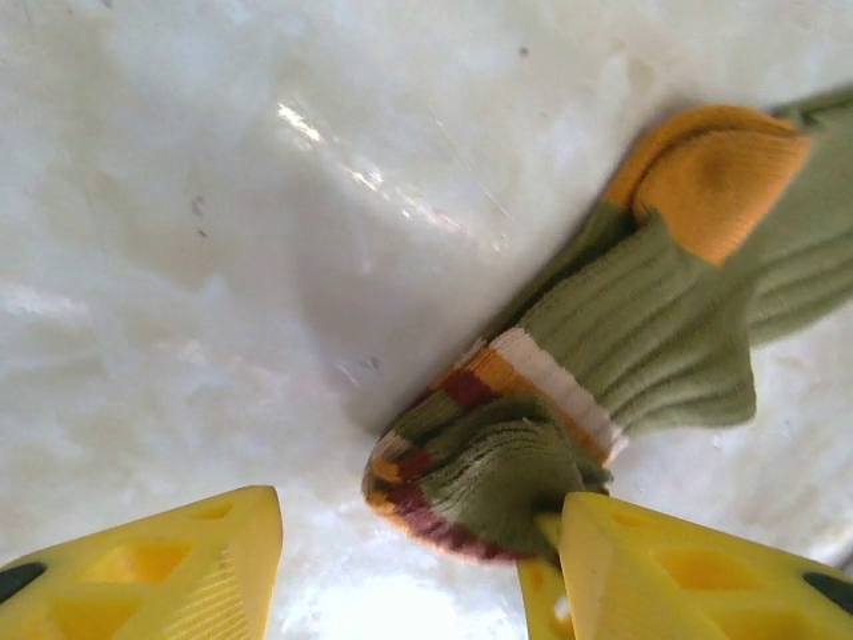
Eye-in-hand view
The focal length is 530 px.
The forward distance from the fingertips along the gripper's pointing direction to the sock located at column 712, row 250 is 3.1 in.
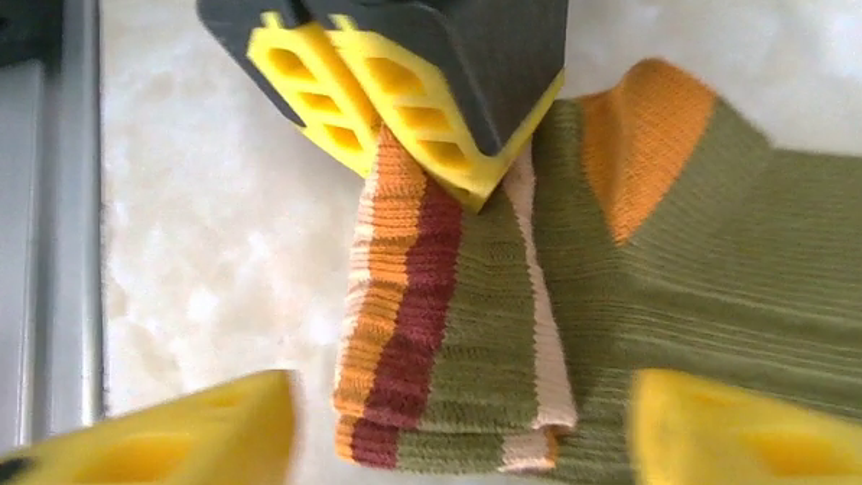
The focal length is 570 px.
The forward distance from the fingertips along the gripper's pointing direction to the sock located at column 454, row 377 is 0.6 in.
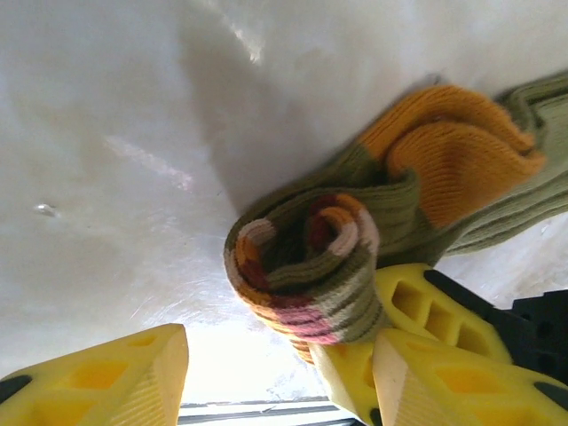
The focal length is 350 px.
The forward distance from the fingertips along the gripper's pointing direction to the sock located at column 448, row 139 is 1.3 in.
